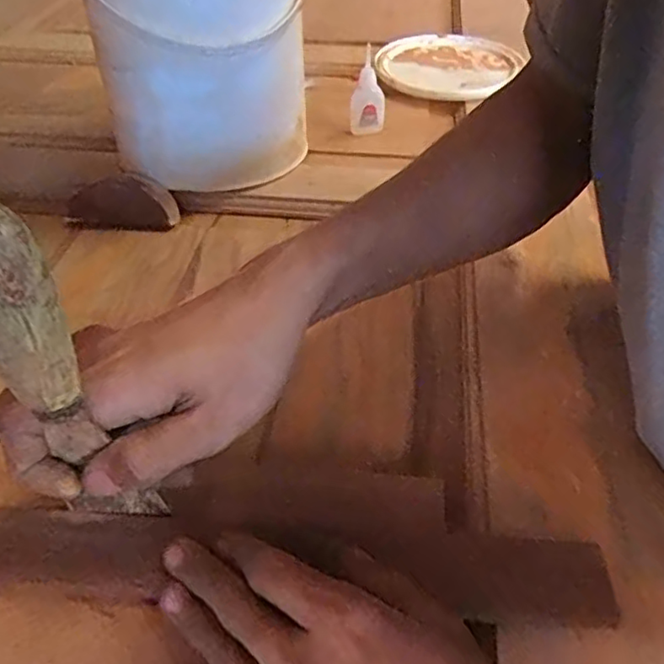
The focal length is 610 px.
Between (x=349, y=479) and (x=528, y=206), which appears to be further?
(x=528, y=206)

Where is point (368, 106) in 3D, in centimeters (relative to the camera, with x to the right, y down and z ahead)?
(3.6, -22.3, 59.0)

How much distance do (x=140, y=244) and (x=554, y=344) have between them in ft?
1.057

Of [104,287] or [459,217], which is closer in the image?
[459,217]

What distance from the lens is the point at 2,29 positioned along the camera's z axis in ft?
2.807

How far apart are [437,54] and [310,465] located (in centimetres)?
59.9

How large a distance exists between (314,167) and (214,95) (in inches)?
4.60

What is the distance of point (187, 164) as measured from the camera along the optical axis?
0.511 meters

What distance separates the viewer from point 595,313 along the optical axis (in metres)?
0.414

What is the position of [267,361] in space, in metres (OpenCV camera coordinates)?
(-0.027, 0.012, 0.261)

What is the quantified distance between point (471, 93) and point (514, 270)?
31.5 cm

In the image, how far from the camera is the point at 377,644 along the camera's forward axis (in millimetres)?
208

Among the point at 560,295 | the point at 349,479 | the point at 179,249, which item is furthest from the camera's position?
the point at 179,249

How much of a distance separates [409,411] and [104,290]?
241mm

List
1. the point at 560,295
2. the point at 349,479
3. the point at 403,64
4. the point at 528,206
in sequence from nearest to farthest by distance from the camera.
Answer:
the point at 349,479, the point at 528,206, the point at 560,295, the point at 403,64

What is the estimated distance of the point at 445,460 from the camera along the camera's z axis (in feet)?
1.109

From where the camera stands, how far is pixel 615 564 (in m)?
0.292

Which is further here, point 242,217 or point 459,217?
point 242,217

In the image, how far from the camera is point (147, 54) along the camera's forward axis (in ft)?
1.467

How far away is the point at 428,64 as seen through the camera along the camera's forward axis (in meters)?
0.728

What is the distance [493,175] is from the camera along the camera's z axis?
1.107 ft

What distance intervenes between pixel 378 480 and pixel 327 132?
40.1cm

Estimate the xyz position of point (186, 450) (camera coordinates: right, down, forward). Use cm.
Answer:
(-5.8, 4.7, 24.9)
